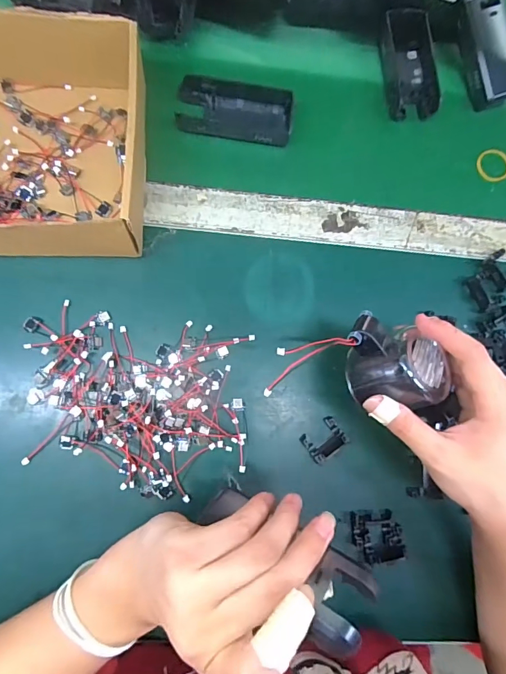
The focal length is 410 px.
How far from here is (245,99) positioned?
0.398m

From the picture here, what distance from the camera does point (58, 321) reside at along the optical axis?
1.168ft

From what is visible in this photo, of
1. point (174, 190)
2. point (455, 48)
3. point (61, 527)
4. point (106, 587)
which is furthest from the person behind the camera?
point (455, 48)

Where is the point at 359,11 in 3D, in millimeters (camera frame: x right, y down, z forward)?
(107, -326, 412)

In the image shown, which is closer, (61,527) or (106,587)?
(106,587)

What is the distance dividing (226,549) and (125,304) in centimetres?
22.8

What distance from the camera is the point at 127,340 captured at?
1.183 feet

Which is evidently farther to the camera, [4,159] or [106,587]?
[4,159]

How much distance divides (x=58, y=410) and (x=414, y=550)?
0.334 m

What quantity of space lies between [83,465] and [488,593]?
338 mm

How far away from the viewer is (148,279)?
0.370m

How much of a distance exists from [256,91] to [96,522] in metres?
0.413

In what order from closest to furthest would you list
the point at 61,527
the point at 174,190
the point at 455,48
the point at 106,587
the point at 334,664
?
the point at 106,587
the point at 334,664
the point at 61,527
the point at 174,190
the point at 455,48

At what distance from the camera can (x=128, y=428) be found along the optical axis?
0.348 m

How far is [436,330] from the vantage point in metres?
0.281

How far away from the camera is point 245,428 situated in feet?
1.191

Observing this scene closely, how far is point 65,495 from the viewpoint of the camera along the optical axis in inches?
13.38

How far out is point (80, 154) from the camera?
0.370 m

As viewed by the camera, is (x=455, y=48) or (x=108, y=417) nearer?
(x=108, y=417)

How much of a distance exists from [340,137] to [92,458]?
39.0cm

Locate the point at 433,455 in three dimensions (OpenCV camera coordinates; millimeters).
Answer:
(120, 79, 274)

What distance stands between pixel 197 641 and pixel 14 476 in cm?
22.3

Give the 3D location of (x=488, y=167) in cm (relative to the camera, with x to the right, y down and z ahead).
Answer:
(24.3, -17.6, 42.6)
